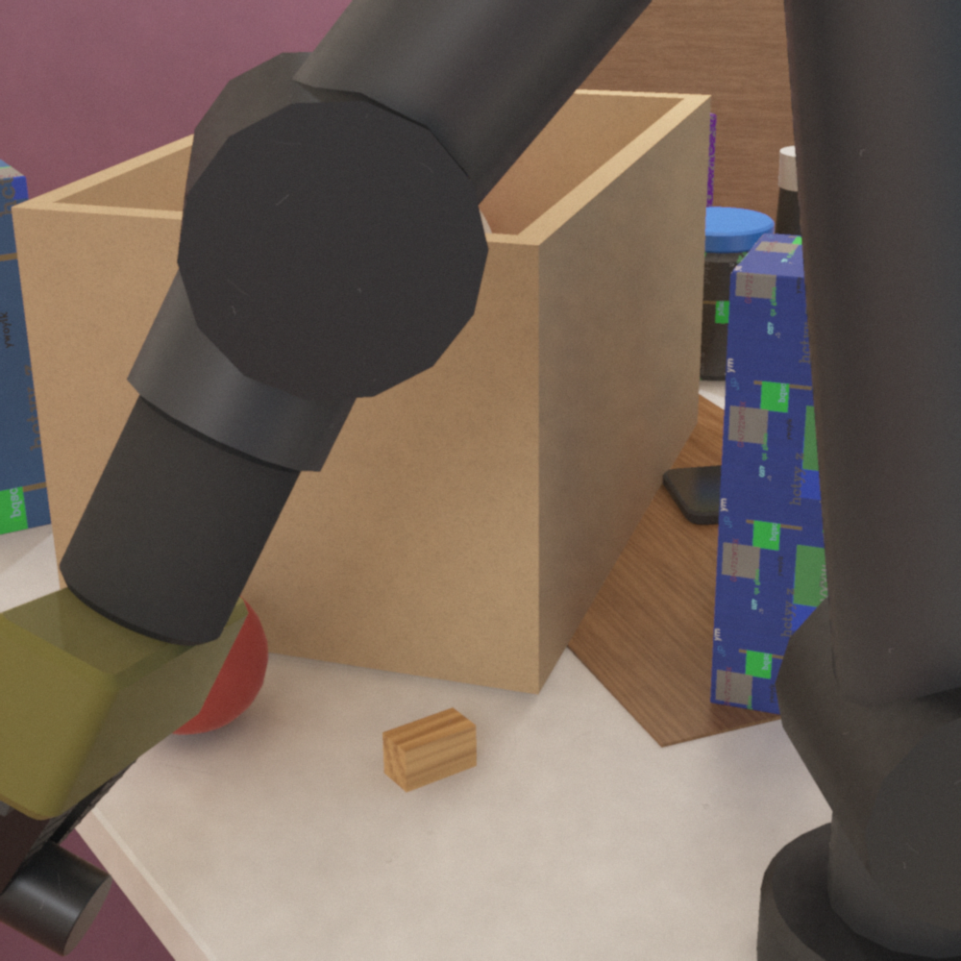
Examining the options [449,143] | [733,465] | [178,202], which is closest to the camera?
[449,143]

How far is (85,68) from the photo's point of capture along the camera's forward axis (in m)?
1.334

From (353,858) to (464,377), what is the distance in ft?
0.706

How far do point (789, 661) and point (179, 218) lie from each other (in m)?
0.350

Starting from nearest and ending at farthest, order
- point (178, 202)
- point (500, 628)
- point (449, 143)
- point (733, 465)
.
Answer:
point (449, 143) < point (733, 465) < point (500, 628) < point (178, 202)

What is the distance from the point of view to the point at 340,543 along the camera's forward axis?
2.573 feet

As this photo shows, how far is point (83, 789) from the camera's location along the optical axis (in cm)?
46.5

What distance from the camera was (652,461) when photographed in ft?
3.219

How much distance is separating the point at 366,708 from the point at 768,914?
0.834 ft

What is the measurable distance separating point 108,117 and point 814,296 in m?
0.996

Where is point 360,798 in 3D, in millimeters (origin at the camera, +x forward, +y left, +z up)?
(706, 52, -137)

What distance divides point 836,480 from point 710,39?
13.377 ft

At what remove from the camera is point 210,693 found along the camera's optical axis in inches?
28.49

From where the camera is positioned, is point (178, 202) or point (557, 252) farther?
point (178, 202)

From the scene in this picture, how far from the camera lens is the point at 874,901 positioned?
21.83 inches

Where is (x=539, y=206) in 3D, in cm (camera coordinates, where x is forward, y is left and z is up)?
(107.5, -3.9, 18.1)

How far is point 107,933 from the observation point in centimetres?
162.4

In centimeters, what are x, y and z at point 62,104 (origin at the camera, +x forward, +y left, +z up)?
(133.3, 34.1, 30.7)

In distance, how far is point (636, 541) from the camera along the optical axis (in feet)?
3.076

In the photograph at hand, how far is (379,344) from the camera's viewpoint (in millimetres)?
461

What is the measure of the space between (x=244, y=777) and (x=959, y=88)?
437mm

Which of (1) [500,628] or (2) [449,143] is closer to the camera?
(2) [449,143]
